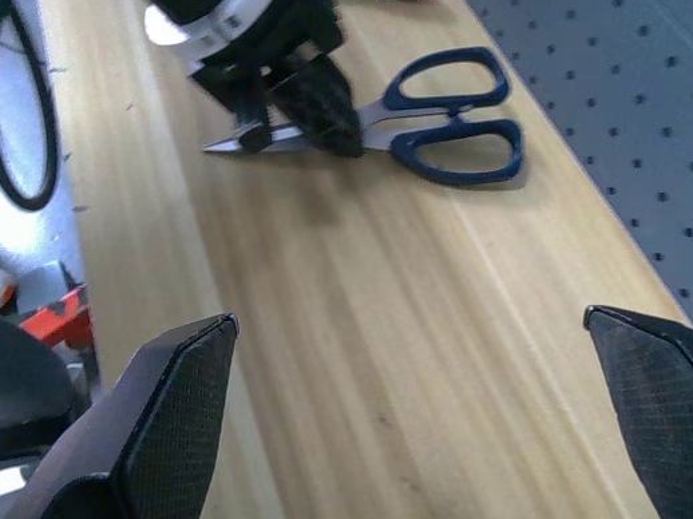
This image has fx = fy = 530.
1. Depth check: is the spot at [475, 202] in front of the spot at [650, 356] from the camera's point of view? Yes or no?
no
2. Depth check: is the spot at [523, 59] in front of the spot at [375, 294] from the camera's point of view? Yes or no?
no
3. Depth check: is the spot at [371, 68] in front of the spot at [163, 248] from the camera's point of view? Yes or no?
no
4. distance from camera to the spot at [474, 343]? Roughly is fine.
Somewhere near 26 centimetres.
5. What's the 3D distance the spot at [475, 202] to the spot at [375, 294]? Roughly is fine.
Approximately 9 centimetres.
